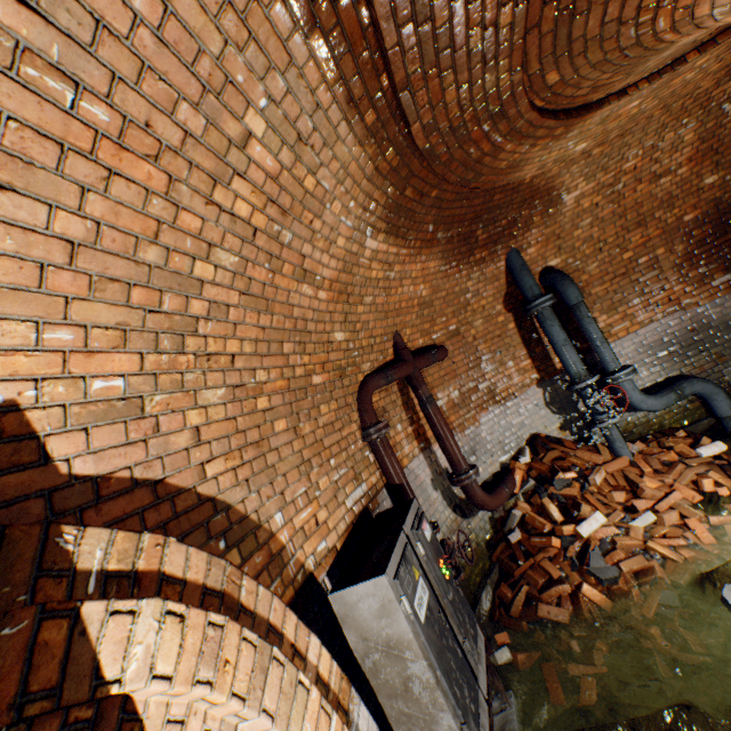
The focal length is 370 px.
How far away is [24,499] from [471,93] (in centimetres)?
315

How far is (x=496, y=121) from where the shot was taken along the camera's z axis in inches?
115

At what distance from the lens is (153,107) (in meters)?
1.32

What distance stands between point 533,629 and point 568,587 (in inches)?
22.0

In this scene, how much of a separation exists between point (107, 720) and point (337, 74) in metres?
2.72

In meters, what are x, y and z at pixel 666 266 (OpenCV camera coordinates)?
(4.75, -1.56, 5.77)

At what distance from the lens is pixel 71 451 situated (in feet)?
4.17

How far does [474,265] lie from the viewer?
527 cm

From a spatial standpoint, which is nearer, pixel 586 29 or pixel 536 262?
pixel 586 29

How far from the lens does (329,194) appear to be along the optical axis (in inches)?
101

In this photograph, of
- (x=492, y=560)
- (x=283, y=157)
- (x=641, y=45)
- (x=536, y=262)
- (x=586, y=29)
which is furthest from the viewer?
(x=536, y=262)

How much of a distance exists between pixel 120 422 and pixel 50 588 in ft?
2.05

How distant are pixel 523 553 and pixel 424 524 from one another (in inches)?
88.7

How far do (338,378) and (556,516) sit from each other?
320 centimetres

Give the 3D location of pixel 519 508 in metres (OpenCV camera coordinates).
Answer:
(2.00, 1.87, 4.76)

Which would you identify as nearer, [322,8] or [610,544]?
[322,8]

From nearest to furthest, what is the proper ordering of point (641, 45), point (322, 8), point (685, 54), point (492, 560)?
1. point (322, 8)
2. point (641, 45)
3. point (685, 54)
4. point (492, 560)

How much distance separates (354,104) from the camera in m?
2.18

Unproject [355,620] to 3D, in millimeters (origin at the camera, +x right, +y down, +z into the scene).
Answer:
(-58, 1513, 2166)

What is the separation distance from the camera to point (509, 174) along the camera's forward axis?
3965 mm

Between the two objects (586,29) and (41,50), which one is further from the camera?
(586,29)

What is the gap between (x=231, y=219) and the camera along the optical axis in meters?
1.89

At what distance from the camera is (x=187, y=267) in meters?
1.72
